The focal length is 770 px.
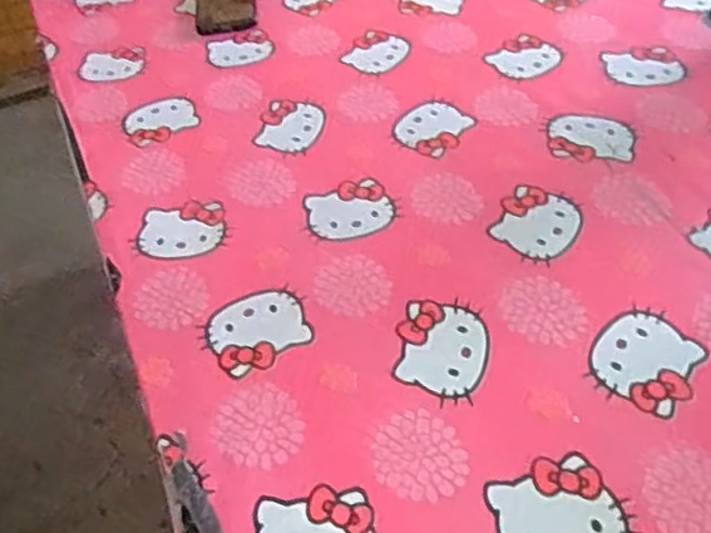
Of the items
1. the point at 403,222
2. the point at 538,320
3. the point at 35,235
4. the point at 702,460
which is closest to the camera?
the point at 702,460

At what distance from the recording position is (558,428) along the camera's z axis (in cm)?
54.1

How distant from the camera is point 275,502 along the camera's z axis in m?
0.519

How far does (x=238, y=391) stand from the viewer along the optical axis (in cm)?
57.9

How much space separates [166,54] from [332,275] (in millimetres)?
424

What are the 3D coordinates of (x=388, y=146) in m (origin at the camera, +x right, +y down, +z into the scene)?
(0.032, -0.121, 0.763)

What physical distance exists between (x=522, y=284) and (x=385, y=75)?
0.330 meters

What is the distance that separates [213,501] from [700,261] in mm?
421

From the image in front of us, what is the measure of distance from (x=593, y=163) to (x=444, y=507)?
368 millimetres

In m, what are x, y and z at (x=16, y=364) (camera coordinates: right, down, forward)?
(-0.831, 0.237, 1.901)

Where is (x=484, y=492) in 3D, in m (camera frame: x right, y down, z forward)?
(0.083, 0.145, 0.514)

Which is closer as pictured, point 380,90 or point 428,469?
point 428,469

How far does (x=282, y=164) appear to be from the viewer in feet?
2.475

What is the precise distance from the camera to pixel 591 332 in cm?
59.3

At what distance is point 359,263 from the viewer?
660 millimetres

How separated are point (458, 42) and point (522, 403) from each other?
0.485 m

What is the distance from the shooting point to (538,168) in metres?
0.722

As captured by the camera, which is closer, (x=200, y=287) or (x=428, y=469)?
(x=428, y=469)

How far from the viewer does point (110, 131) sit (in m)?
0.809

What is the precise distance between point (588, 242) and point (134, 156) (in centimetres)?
45.2

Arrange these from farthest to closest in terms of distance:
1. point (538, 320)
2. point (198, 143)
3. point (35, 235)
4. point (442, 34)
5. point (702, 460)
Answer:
point (35, 235) > point (442, 34) > point (198, 143) > point (538, 320) > point (702, 460)

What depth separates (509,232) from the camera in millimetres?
672

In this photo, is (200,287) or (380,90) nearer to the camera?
(200,287)
